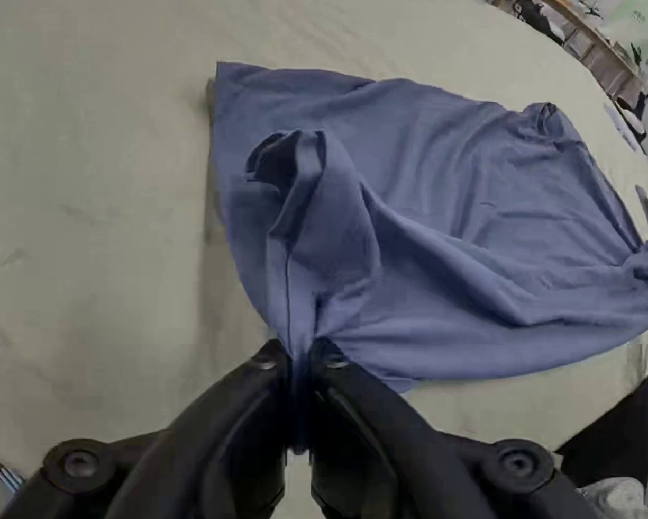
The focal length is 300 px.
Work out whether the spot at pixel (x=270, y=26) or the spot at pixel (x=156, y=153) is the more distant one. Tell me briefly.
The spot at pixel (x=270, y=26) is more distant.
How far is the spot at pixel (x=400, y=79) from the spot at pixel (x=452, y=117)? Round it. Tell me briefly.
roughly 7 centimetres
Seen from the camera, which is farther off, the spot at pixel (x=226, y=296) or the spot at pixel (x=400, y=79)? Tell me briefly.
The spot at pixel (x=400, y=79) lies farther out.
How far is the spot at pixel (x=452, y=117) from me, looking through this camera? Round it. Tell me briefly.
I'd say 29 centimetres.
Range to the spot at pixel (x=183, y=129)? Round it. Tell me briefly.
Approximately 20 centimetres.
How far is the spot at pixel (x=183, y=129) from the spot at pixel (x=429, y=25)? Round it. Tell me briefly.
I get 50 centimetres.
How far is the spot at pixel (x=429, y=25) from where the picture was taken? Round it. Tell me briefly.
Somewhere near 42 centimetres.
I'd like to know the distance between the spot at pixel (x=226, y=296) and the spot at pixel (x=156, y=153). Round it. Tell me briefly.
Roughly 12 centimetres.
